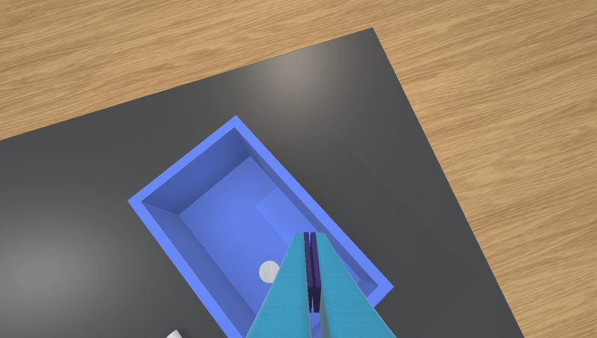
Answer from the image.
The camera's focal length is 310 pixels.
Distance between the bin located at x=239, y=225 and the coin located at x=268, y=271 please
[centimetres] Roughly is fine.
Approx. 5 centimetres
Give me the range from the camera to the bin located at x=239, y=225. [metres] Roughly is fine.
Approx. 0.31 metres
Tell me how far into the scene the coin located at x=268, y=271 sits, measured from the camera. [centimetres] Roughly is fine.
Approx. 30 centimetres
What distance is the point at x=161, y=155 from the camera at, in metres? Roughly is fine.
Approx. 0.34 metres
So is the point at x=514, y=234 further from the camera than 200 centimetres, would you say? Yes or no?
No
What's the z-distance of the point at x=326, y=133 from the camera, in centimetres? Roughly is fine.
Approx. 34 centimetres
